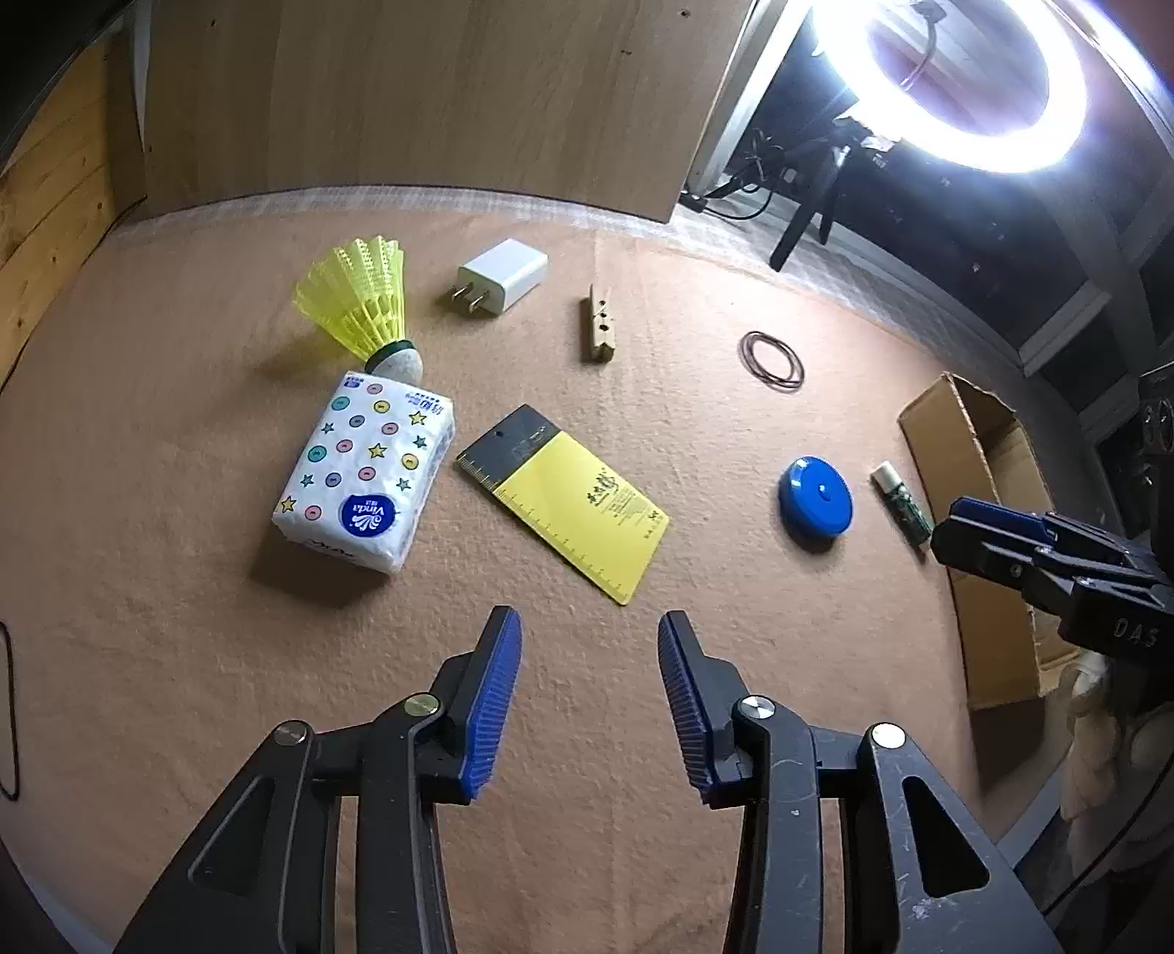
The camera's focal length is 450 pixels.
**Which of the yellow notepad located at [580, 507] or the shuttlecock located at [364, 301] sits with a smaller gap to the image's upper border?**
the shuttlecock

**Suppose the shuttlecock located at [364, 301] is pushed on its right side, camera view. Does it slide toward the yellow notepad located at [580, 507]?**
no

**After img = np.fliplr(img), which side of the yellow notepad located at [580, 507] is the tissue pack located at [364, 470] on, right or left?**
right

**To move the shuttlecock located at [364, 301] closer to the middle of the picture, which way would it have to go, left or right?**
right

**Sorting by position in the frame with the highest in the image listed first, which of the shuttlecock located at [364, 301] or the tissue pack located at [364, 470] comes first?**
the shuttlecock

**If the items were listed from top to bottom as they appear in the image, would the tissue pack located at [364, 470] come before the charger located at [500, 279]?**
no

